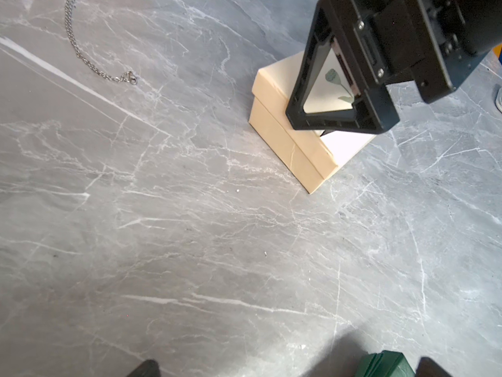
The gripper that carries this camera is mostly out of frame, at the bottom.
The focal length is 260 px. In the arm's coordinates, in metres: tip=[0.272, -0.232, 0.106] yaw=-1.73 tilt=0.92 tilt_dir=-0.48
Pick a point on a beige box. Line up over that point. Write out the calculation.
Beige box: at (314, 154)
Going straight down, the gripper lands at: (236, 356)
Offset right in the picture ≈ 0.042 m
Offset up in the picture ≈ 0.134 m
Picture right, in the arm's axes = (cos(yaw), sin(yaw)) = (cos(-1.73), sin(-1.73)) = (-0.159, -0.987)
Picture up, in the arm's axes = (-sin(yaw), cos(yaw)) = (0.987, -0.159)
Move = offset right · picture right + offset up · picture up = 0.042 · (-0.159, -0.987) + 0.134 · (0.987, -0.159) = (0.126, -0.063) m
New position = tip + move = (0.272, -0.232) + (0.126, -0.063) = (0.398, -0.295) m
Distance to move = √(0.126² + (-0.063)²) = 0.141 m
Lined up already (within 0.02 m)? 0.141 ≥ 0.02, so no
